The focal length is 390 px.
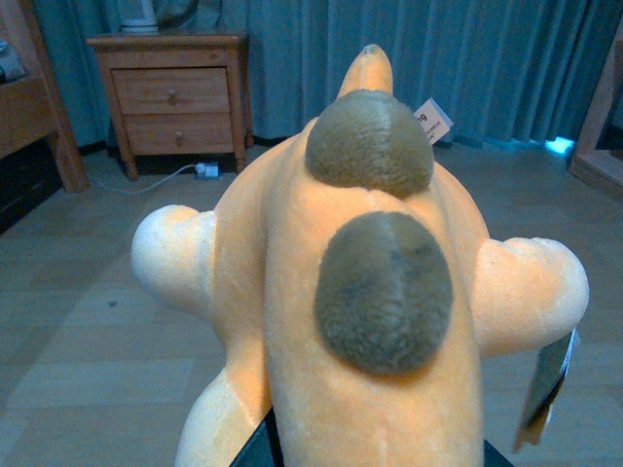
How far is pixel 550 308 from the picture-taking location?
0.433ft

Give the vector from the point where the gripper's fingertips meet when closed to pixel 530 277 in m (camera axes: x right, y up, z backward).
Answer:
(0.068, 0.009, -0.033)

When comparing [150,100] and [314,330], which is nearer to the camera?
[314,330]

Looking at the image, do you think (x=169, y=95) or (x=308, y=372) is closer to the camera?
(x=308, y=372)

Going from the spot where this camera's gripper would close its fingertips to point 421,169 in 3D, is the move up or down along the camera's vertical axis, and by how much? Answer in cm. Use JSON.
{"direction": "up", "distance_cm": 3.5}

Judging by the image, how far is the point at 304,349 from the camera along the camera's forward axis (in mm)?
63

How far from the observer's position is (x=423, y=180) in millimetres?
71

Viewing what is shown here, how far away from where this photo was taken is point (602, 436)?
0.626 meters

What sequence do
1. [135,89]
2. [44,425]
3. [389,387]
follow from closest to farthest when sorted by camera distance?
1. [389,387]
2. [44,425]
3. [135,89]

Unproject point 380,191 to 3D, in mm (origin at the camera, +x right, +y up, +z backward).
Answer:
(12, 8, -67)

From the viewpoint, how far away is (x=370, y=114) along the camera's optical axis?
6.9 cm

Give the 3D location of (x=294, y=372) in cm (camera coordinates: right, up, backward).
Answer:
(-0.3, -2.2, -6.4)

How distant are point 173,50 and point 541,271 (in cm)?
144.0

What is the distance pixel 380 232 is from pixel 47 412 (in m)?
0.830

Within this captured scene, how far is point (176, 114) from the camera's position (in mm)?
1408

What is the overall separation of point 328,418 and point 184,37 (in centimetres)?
146.9

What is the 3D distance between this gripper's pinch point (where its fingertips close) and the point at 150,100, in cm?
149.9

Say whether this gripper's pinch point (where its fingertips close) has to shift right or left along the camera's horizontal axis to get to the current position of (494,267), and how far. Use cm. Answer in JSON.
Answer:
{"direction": "right", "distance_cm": 5.5}

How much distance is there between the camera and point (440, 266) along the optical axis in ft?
0.198

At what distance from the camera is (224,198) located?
141mm

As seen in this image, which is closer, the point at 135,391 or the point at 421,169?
the point at 421,169

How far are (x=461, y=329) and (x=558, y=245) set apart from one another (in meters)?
0.109

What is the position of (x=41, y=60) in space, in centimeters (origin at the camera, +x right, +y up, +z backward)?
(-86.4, 56.6, -122.7)

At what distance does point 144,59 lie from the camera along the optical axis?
131.0 cm

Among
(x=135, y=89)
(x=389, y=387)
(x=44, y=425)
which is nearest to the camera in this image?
(x=389, y=387)

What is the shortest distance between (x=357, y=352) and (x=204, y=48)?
1456 millimetres
